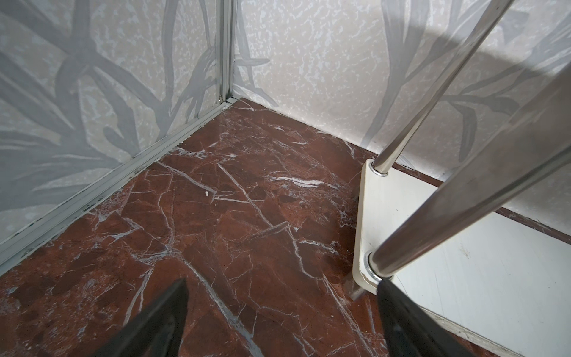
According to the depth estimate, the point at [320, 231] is 295 millimetres from the camera.
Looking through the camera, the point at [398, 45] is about 385 millimetres away.
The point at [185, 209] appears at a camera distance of 268 millimetres.
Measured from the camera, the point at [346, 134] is 515 millimetres away.
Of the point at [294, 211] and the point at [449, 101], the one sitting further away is the point at [449, 101].
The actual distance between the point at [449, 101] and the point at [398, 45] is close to 152 millimetres.
